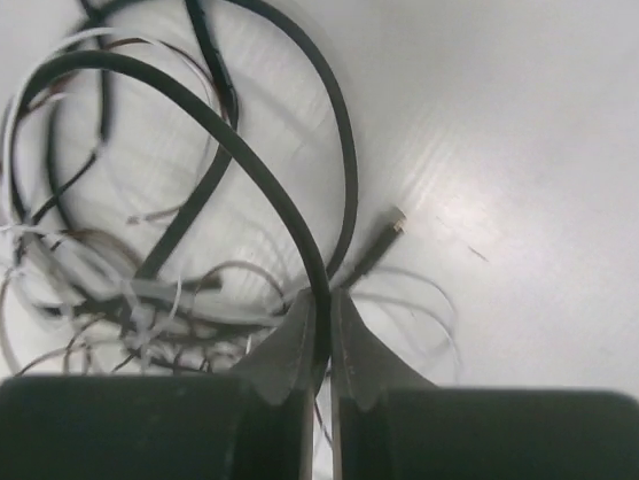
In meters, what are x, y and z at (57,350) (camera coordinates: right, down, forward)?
(-0.141, 0.060, 0.240)

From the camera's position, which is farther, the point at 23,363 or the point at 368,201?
the point at 23,363

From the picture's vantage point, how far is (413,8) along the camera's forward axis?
0.592 ft

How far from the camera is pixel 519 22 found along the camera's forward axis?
17.9 centimetres

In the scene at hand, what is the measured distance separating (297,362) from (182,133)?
14.6 cm

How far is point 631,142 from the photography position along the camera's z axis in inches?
7.37

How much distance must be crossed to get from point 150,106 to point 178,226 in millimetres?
55

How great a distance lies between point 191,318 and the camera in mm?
227

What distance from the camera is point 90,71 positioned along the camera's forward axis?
0.197m

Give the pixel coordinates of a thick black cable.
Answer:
[244,145]

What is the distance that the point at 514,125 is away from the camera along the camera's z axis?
0.189 metres

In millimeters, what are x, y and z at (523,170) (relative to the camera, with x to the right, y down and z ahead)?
(89, -30, 194)

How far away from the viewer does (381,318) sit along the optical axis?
8.60 inches

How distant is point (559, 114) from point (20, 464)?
209 millimetres

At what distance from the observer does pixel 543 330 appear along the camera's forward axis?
0.213m

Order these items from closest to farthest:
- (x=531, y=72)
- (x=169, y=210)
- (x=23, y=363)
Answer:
1. (x=531, y=72)
2. (x=169, y=210)
3. (x=23, y=363)

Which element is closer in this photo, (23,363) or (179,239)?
(179,239)

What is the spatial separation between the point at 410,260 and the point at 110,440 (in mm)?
187
